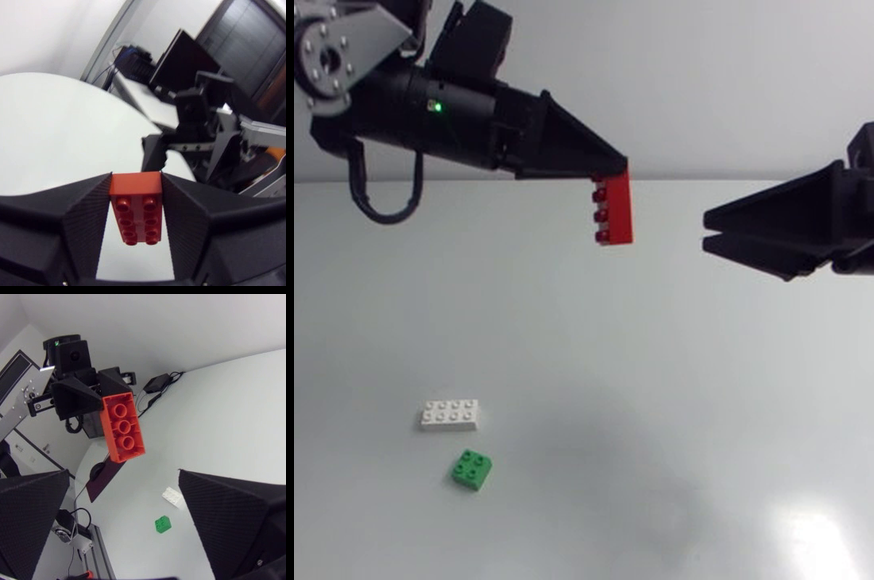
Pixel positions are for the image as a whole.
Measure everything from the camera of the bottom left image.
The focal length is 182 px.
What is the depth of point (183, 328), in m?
0.729
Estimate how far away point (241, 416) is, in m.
0.424
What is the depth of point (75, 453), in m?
2.735
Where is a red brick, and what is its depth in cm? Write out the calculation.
Position in the image: (123, 427)
Edge pixels: (113, 394), (128, 459)
Size in pixels = √((128 - 113)² + (459 - 394)²) = 67 px
True size ≈ 6.5 cm
Distance = focal length · true size / size in pixels = 182 · 6.5 / 67 = 17.7 cm
